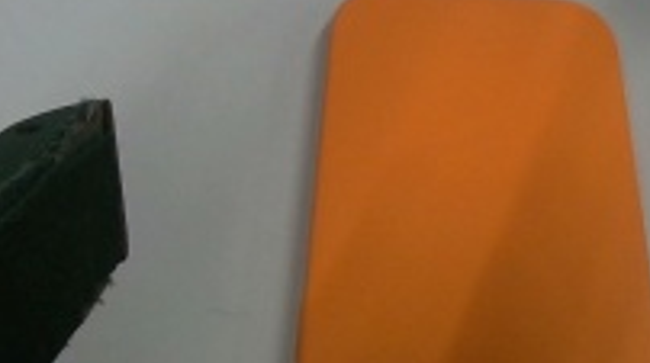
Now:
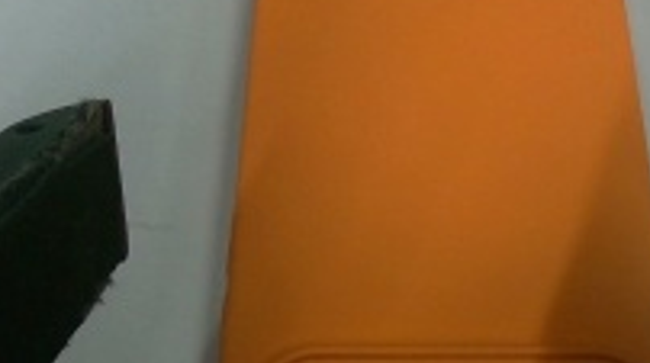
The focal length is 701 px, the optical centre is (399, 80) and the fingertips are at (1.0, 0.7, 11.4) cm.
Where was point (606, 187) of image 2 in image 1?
[614, 289]
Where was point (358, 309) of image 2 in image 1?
out of view
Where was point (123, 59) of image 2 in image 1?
[208, 168]
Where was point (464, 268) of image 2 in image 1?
[497, 358]
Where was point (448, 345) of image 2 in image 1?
out of view
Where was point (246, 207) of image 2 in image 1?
[312, 298]
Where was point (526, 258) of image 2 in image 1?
[548, 350]
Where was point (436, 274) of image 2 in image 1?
[472, 362]
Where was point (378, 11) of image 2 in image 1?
[424, 129]
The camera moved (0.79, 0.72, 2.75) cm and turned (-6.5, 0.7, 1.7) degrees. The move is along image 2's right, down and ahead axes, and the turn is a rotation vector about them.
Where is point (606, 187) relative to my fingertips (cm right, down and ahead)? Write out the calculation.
Match in image 1: (614, 289)
Lens distortion: small, but there's too little parallax to triangulate reliably
Depth ≈ 12.4 cm
Right of the camera = (x − centre x) × depth ÷ focal length = (606 − 399) × 12.4 ÷ 701 = 3.7 cm
Down from the camera = (y − centre y) × depth ÷ focal length = (187 − 80) × 12.4 ÷ 701 = 1.9 cm
From the fingertips = (right, down, depth) − fingertips = (3.7, 1.9, 12.4) − (1.0, 0.7, 11.4) = (2.7, 1.2, 1.0) cm
Between the fingers? maybe
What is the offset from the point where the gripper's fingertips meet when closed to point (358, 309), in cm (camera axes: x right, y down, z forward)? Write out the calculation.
Match in image 1: out of view, so can't triangulate
Depth ≈ 11.2 cm
Right of the camera = (x − centre x) × depth ÷ focal length = (358 − 399) × 11.2 ÷ 701 = -0.7 cm
Down from the camera = (y − centre y) × depth ÷ focal length = (309 − 80) × 11.2 ÷ 701 = 3.7 cm
From the fingertips = (right, down, depth) − fingertips = (-0.7, 3.7, 11.2) − (1.0, 0.7, 11.4) = (-1.7, 3.0, -0.2) cm
Between the fingers? no
